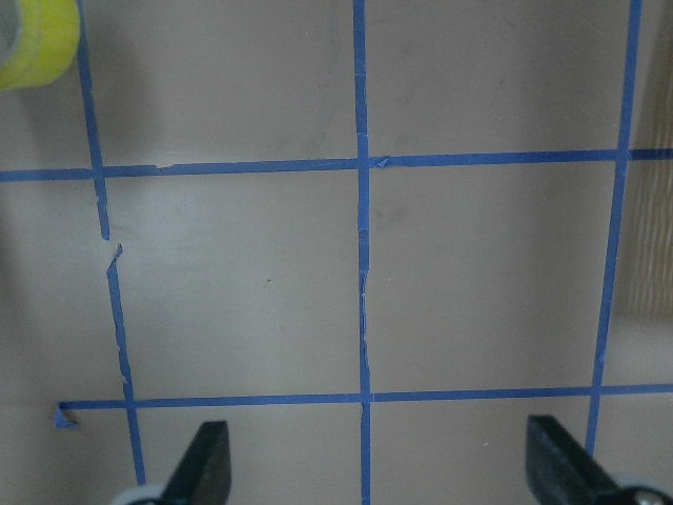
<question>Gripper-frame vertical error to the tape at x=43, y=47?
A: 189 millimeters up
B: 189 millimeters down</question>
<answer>A</answer>
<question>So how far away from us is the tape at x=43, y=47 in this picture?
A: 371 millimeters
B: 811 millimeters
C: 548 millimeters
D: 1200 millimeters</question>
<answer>A</answer>
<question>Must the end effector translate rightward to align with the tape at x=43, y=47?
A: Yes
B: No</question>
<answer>B</answer>
